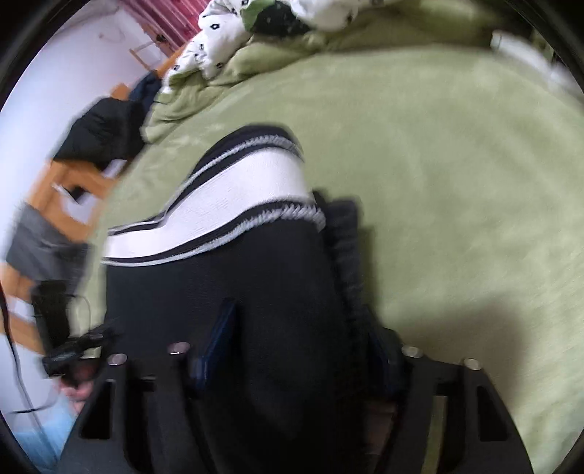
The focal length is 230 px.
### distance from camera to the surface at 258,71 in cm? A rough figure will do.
It's 45 cm away.

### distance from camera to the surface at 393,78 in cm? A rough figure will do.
It's 21 cm away.

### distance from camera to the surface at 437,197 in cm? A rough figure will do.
It's 13 cm away.

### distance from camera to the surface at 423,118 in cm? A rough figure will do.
It's 16 cm away.

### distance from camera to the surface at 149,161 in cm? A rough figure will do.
It's 60 cm away.

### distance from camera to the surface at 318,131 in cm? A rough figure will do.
It's 22 cm away.

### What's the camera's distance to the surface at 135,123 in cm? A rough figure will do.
Looks like 72 cm.

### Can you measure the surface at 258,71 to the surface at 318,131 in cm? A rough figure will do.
Approximately 43 cm.

